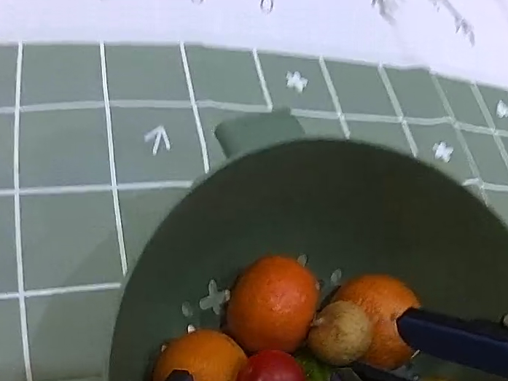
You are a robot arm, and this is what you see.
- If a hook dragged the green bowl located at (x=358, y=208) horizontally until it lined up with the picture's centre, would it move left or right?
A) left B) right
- A
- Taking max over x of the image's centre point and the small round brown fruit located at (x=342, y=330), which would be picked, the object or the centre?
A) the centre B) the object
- B
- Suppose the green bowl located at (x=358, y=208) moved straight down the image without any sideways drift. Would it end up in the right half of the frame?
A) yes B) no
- A
